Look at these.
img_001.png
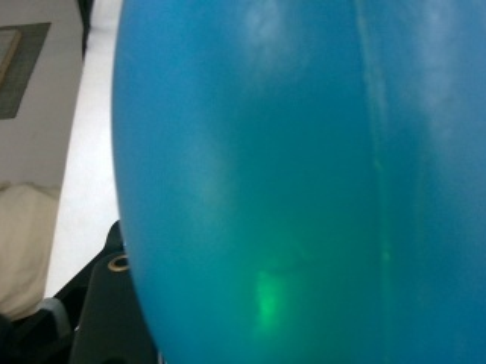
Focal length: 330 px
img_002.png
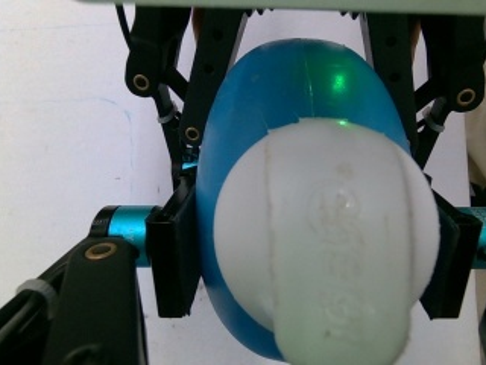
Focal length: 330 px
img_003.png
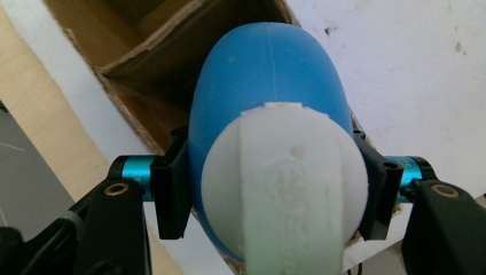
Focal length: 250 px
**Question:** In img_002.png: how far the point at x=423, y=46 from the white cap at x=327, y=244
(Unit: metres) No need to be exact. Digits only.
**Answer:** 0.3

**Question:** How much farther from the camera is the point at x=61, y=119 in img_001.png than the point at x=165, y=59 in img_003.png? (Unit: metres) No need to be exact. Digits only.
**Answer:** 1.1

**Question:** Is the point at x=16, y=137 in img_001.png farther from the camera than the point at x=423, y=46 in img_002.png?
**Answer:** yep

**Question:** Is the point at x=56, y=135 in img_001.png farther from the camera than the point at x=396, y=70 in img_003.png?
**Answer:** yep

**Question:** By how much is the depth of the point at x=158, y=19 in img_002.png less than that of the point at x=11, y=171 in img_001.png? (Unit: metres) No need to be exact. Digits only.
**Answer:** 1.0

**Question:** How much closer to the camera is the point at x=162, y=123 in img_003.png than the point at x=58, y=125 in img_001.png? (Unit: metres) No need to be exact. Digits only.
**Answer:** 1.1

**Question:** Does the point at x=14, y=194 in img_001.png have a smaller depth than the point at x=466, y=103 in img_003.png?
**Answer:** nope

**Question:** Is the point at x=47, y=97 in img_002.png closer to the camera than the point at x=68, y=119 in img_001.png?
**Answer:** yep

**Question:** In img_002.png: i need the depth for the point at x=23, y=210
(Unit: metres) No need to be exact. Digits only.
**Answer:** 0.3

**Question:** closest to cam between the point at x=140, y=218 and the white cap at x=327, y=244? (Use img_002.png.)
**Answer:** white cap at x=327, y=244

